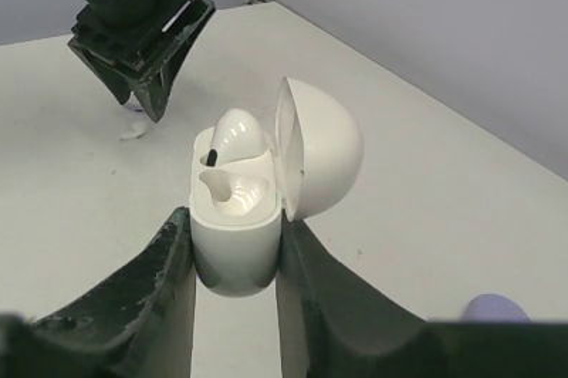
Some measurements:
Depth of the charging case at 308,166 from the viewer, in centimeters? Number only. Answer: 11.2
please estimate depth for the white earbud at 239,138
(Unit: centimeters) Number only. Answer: 13.4
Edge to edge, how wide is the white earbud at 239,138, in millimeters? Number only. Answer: 13
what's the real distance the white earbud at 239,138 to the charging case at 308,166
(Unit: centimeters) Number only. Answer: 2.7
